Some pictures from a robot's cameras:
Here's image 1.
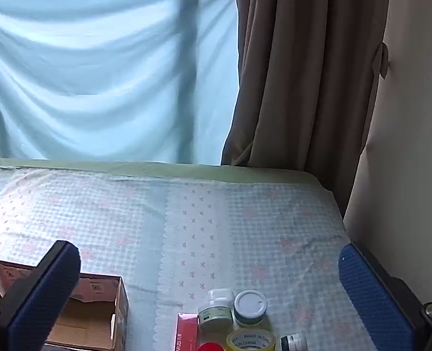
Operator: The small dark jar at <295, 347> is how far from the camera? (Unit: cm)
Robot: Around 51 centimetres
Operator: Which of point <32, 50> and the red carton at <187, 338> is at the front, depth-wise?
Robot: The red carton at <187, 338>
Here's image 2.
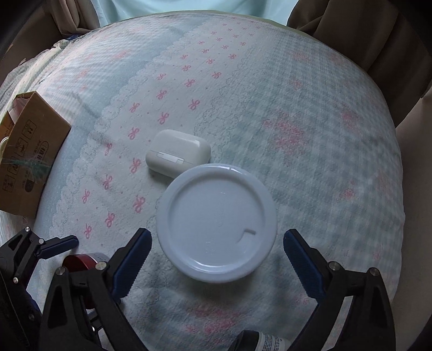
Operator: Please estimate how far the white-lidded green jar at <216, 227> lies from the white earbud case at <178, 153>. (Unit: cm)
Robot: Around 8 centimetres
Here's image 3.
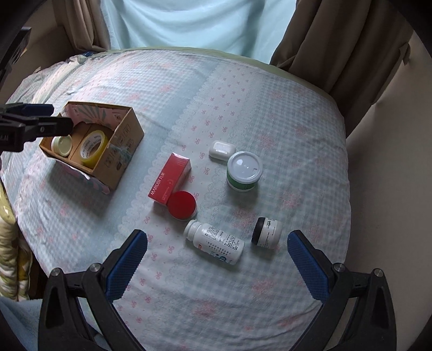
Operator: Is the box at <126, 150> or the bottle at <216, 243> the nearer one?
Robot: The bottle
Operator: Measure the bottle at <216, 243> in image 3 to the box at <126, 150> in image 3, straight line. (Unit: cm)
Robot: Around 28 centimetres
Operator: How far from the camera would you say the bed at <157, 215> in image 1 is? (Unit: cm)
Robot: Around 86 centimetres
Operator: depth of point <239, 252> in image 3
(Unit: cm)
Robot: Around 26 centimetres
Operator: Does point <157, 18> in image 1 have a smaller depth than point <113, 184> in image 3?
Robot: Nope
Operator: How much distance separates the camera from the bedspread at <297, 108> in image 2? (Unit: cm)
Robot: Around 17 centimetres
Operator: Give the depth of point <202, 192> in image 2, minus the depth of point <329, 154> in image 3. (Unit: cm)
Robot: -30 centimetres
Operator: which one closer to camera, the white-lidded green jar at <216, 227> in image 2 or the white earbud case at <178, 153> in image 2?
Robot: The white-lidded green jar
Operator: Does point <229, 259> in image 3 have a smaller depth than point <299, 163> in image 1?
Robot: Yep
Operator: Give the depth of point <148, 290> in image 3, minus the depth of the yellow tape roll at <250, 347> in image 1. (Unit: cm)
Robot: -25 centimetres
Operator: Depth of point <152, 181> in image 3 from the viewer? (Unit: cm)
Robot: Around 35 centimetres
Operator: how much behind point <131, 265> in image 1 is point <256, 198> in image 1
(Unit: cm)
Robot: Around 22 centimetres
